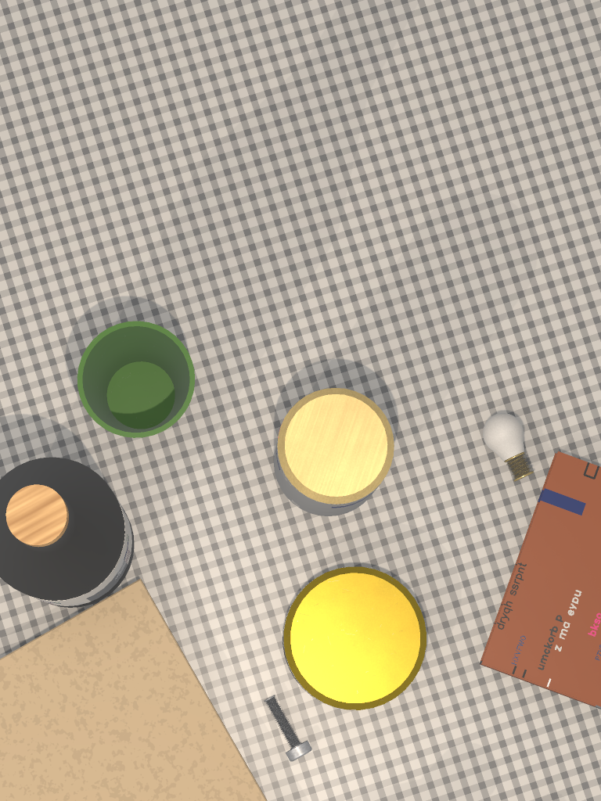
pixel (281, 476) range from camera - 5.1 feet
depth to the can near (354, 638) - 5.2 feet
foreground pick, pixel (538, 269) vs pixel (41, 490) - pixel (41, 490)
est. distance the bolt near (289, 732) to the cup near (135, 379) - 0.8 feet
the cup near (135, 379) z-depth - 5.3 feet
distance between the can near (354, 638) and pixel (155, 777) - 0.5 feet
depth at the bolt near (289, 732) - 5.3 feet
pixel (417, 36) / pixel (592, 493) distance - 1.0 feet
